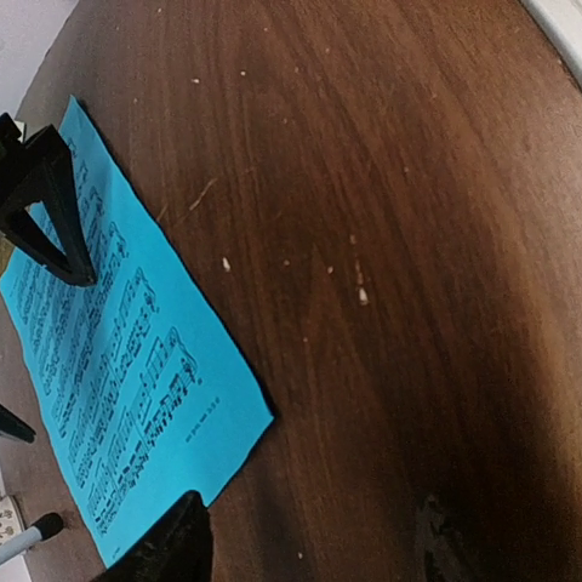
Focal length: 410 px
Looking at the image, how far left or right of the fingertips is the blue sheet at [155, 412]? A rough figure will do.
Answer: 0.07 meters to the left.
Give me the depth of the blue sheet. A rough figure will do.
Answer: 0.17 meters.
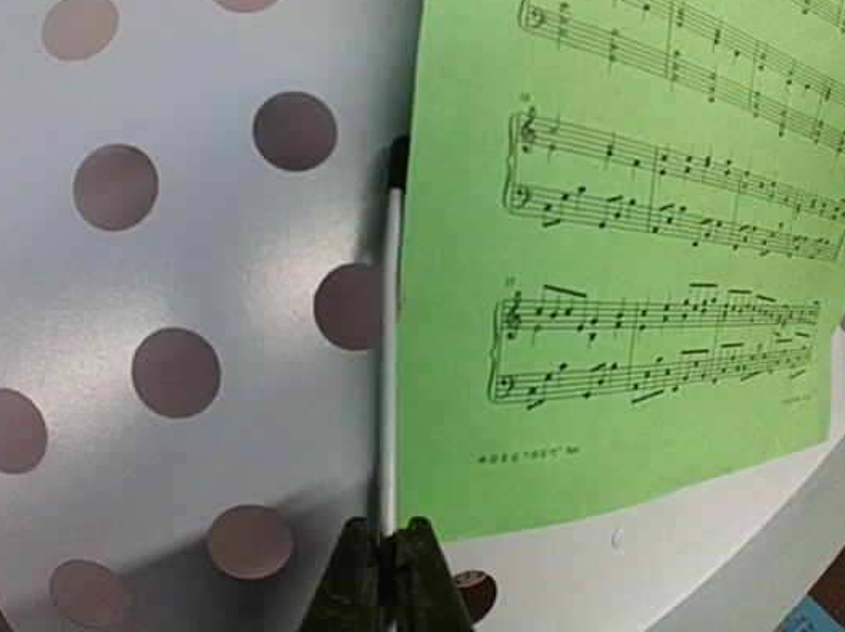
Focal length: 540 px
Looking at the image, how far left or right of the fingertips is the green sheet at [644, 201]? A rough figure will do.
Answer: 0.07 meters to the right.
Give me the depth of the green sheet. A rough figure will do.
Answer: 0.13 meters.
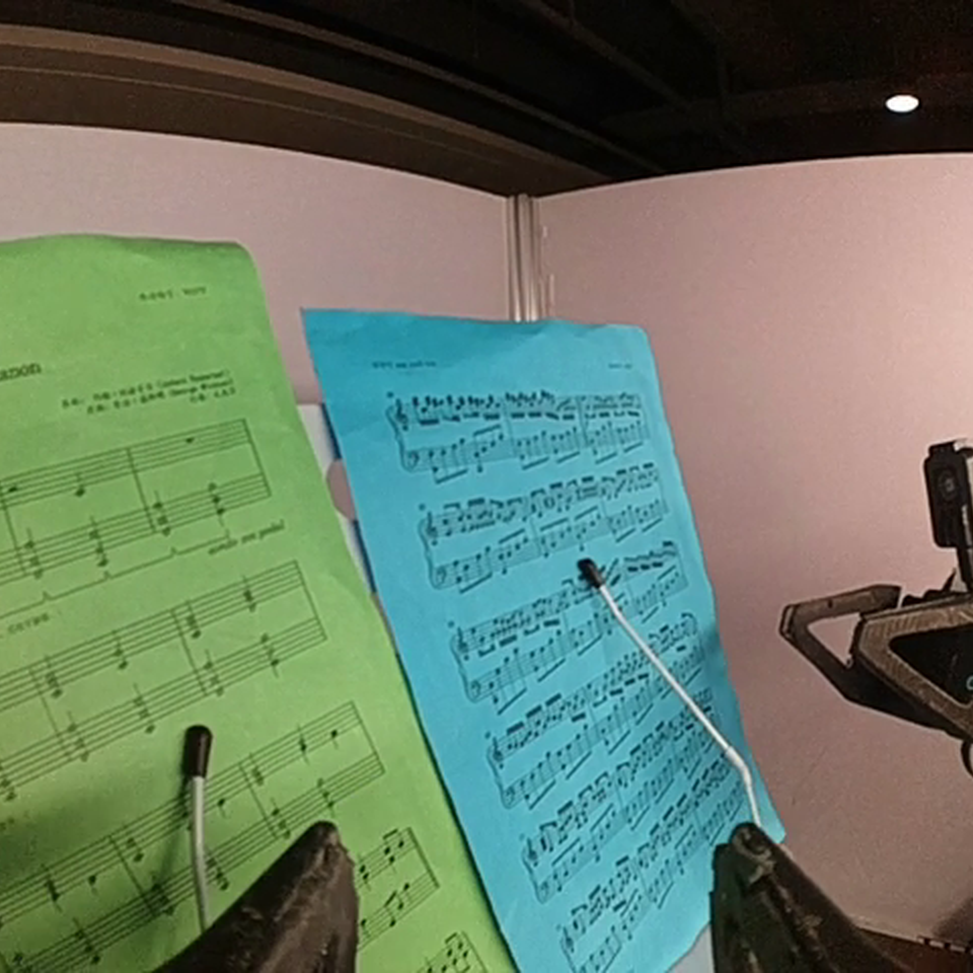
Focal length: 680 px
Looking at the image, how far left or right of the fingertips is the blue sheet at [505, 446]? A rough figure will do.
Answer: 0.01 meters to the left.
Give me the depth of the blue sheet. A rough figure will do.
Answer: 0.26 meters.
